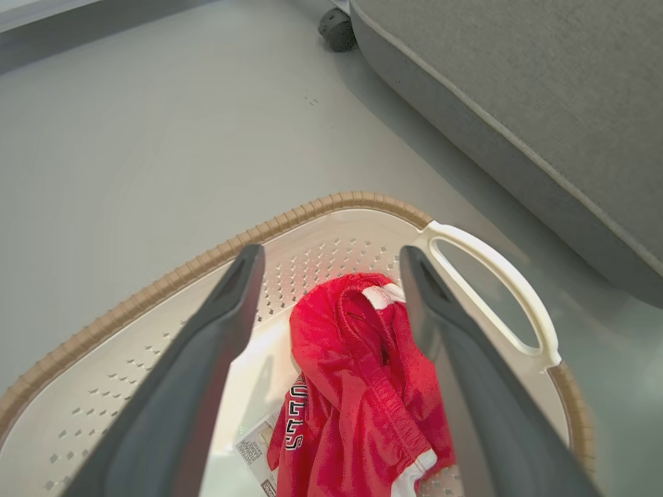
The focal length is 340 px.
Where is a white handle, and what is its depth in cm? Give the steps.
Pixel: (438, 232)
Endpoints: (432, 222), (557, 351)
Size in the image = sqrt((557 - 432)^2 + (351 - 222)^2) = 180 px
Physical size: about 10.6 cm
Distance from the camera = focal length * physical size / size in the image = 340 * 10.6 / 180 = 20.0 cm
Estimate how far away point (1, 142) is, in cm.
37.1
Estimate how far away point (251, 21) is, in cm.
52.5
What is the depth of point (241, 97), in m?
0.45
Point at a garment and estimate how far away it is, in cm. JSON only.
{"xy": [361, 439], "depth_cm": 22.2}
